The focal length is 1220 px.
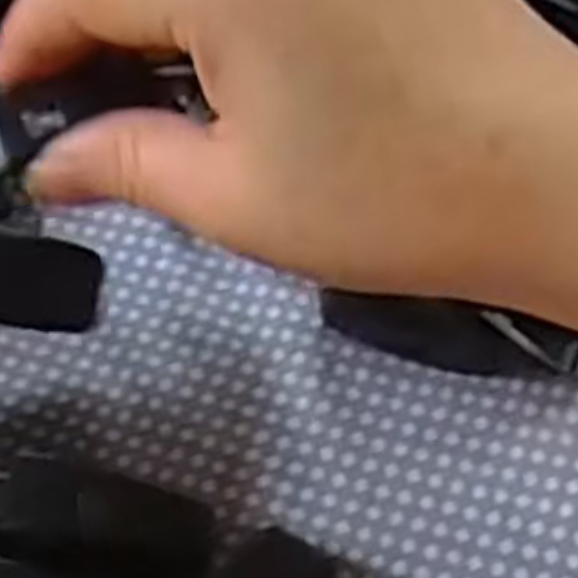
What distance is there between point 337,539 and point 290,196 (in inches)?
3.60

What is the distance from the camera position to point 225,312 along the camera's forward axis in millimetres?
294

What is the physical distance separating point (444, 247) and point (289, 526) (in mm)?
90

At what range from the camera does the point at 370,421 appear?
28.0 centimetres

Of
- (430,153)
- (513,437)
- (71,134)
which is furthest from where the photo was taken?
(513,437)

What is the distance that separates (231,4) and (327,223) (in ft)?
0.13

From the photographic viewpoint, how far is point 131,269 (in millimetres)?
300

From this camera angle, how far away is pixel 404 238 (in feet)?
0.68

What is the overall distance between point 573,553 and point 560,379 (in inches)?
1.62

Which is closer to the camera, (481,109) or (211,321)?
(481,109)

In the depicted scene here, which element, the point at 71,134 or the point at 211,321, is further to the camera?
the point at 211,321

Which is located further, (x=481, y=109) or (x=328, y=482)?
(x=328, y=482)

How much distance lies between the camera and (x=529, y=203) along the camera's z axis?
0.20m

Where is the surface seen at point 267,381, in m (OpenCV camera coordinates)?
(-0.005, 0.022, 0.285)

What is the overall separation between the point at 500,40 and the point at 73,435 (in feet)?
0.43

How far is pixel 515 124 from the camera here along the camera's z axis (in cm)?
20.3

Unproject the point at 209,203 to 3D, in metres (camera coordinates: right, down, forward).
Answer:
(-0.015, -0.015, 0.225)

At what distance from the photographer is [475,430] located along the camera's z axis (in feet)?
0.92

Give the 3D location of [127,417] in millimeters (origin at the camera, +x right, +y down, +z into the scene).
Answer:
(-37, 30, 281)

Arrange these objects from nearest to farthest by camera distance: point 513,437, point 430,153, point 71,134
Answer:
point 430,153
point 71,134
point 513,437

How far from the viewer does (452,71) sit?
0.20 metres

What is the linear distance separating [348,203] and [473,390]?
0.09 meters

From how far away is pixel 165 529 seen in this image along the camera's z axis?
254mm
